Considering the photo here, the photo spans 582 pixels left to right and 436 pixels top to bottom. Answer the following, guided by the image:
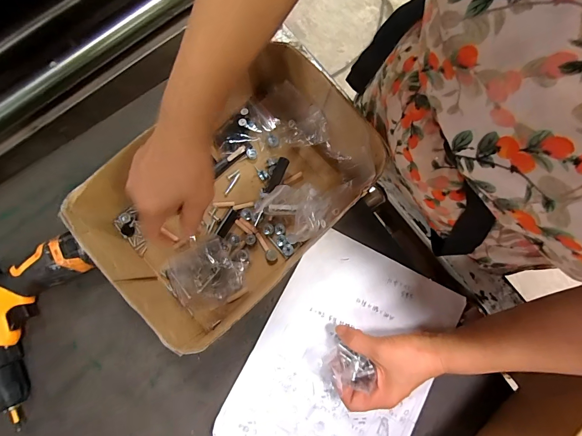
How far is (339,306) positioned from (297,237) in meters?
0.104

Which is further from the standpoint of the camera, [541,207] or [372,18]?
[372,18]

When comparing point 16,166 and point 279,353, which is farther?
point 16,166

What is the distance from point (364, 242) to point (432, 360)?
0.511 feet

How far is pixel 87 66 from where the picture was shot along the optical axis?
1.678 feet

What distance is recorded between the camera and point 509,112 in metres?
0.186

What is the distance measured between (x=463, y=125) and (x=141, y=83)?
557 millimetres

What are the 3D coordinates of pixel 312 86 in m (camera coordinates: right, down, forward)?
(0.025, -0.156, 0.385)

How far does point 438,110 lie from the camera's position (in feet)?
0.765

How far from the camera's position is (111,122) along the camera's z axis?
0.479m

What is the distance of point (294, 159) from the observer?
44.4 centimetres

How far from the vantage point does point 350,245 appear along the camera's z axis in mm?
426

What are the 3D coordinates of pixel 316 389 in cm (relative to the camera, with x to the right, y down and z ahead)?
(3.1, 21.2, 39.9)

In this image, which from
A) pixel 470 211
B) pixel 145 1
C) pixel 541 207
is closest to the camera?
pixel 541 207

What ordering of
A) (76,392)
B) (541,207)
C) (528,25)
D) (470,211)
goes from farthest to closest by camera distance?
(76,392)
(470,211)
(541,207)
(528,25)

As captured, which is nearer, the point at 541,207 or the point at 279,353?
the point at 541,207

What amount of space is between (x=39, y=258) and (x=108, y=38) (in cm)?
35.1

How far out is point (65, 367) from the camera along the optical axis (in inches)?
15.65

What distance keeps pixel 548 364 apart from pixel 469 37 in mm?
302

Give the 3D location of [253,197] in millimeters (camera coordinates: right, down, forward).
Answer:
(-50, -27, 439)

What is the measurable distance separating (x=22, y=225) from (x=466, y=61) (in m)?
0.517

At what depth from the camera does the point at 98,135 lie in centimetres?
46.2

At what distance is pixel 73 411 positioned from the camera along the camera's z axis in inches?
15.26
